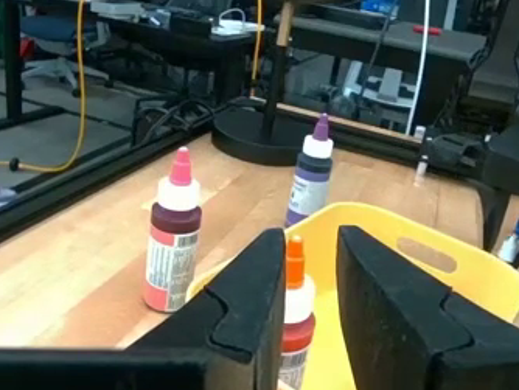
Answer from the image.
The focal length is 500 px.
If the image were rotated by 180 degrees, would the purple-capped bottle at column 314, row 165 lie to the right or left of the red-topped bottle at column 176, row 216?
left
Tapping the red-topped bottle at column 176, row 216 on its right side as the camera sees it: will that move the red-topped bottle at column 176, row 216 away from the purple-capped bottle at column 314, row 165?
yes
